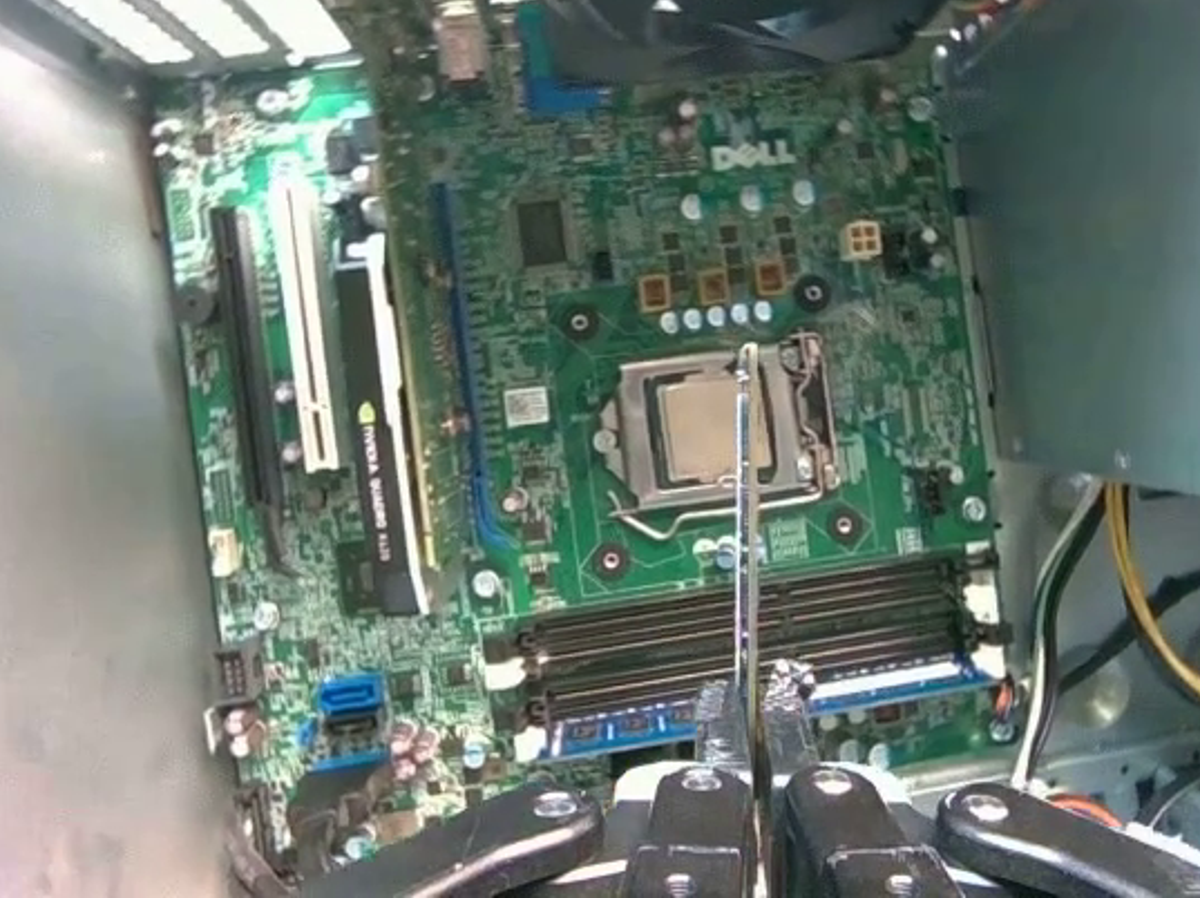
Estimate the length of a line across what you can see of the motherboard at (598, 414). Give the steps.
Actual span ≈ 24.4 cm
Edges: (197, 451), (976, 381)
Span in pixels = √((976 - 197)² + (451 - 381)²) = 782 px
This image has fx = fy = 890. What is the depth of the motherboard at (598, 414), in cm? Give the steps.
Distance = focal length × actual span / span in pixels = 890 × 24.4 / 782 = 27.8 cm
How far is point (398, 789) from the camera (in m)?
0.267
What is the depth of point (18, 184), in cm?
20.8
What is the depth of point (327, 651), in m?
0.267
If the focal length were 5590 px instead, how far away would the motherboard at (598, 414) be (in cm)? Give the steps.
Distance = focal length × actual span / span in pixels = 5590 × 24.4 / 782 = 174.4 cm
